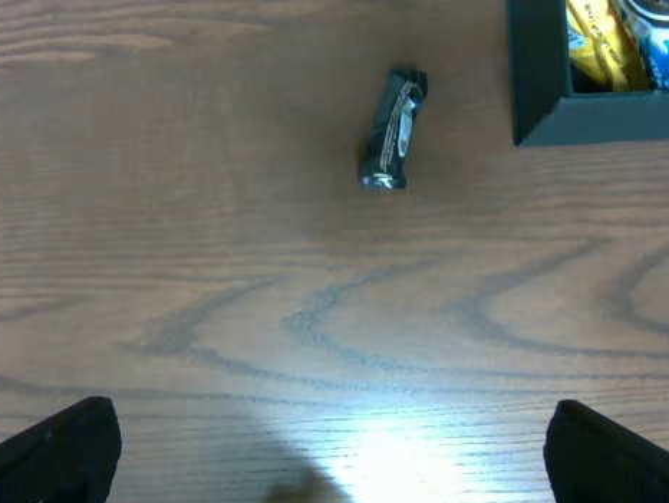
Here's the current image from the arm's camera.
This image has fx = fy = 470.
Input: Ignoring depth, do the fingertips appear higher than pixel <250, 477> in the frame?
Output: yes
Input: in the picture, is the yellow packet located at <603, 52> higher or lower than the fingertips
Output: higher
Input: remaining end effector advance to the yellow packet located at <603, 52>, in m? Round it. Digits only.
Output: 0.22
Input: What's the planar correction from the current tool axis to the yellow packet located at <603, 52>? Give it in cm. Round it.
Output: 16 right, 6 up
